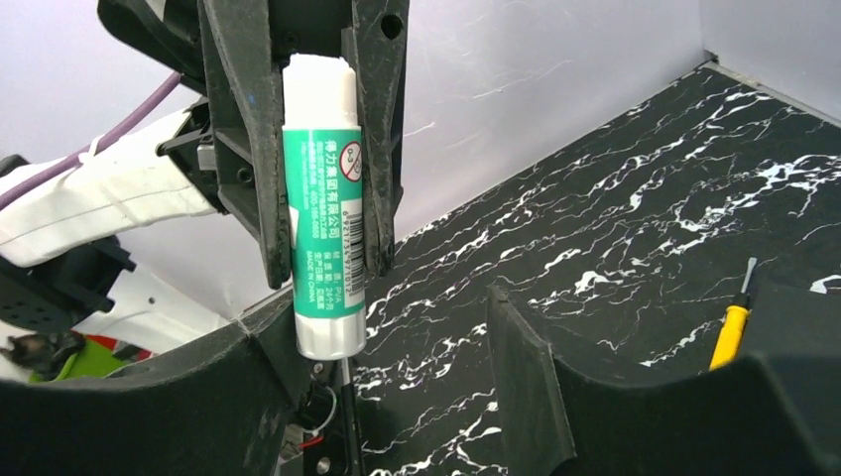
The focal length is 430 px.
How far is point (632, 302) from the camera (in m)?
0.500
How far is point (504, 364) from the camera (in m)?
0.102
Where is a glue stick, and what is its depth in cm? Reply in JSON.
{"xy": [322, 131], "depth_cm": 9.8}
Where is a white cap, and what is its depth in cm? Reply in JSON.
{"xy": [319, 76], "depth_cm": 9.7}
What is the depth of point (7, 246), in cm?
31.3
